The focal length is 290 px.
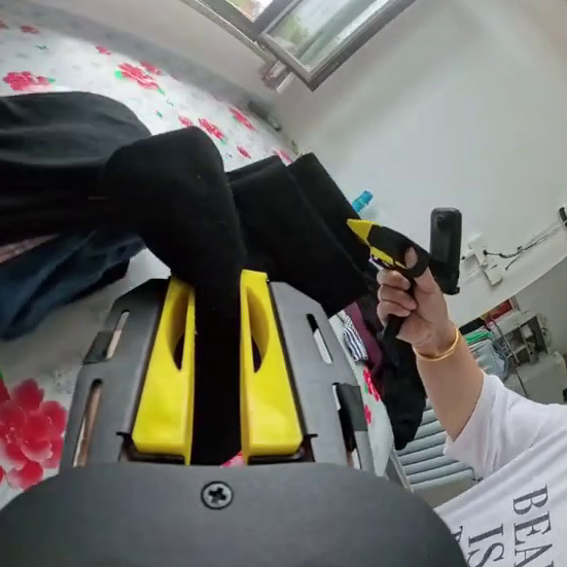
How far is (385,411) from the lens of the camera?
0.909m

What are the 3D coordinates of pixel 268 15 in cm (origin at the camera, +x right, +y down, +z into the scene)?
(-0.1, -161.6, 131.6)

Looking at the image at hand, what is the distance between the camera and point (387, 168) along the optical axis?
1702mm

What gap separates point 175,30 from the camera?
98.3 cm

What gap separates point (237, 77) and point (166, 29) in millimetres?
571

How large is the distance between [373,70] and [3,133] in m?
2.006

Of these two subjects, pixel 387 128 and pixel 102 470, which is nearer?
pixel 102 470

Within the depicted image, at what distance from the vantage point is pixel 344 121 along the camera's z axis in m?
1.713

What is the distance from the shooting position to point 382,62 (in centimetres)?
148.3

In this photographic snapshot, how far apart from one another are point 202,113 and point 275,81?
79.2cm

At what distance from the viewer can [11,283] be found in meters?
0.188

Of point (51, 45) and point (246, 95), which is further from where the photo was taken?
point (246, 95)

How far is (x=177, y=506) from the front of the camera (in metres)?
0.043

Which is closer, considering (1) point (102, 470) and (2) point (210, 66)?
(1) point (102, 470)

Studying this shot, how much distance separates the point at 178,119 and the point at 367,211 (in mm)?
1323

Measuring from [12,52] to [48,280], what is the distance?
0.809 meters

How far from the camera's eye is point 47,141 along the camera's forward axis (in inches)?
8.13

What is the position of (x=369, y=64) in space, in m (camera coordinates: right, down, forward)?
(0.622, -1.363, 1.518)

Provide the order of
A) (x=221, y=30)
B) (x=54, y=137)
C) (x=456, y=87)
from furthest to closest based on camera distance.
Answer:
(x=456, y=87) > (x=221, y=30) > (x=54, y=137)

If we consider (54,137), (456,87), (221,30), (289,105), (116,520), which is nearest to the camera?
(116,520)

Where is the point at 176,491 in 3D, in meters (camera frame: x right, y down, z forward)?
(-0.019, 0.041, 0.046)

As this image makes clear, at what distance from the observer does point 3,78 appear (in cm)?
35.1

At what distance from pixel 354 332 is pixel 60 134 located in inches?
35.31
